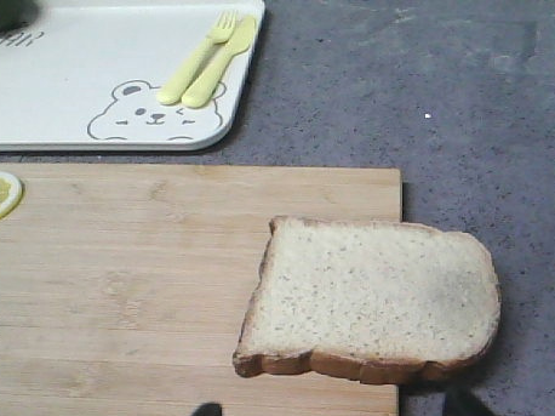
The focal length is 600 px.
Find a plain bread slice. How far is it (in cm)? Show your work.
Location: (370, 300)
Edges: (252, 295), (499, 309)
Size in the image = √((499 - 252)² + (309 - 295)²) = 247 px
Real size ≈ 13.7 cm
Depth = focal length · real size / size in the image = 600 · 13.7 / 247 = 33.3 cm
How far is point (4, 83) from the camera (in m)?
0.567
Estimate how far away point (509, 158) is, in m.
0.461
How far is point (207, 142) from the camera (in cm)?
48.0
